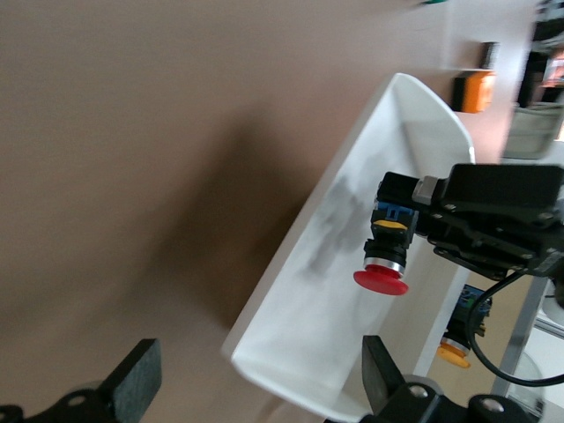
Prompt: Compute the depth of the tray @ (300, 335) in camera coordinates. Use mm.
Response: 326

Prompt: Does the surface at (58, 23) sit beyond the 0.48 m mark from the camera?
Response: No

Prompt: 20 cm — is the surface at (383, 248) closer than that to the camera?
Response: No

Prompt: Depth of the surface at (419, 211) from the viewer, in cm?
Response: 28.8

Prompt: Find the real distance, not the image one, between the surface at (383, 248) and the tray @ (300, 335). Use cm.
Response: 11.6

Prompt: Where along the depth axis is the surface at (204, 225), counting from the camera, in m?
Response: 0.362

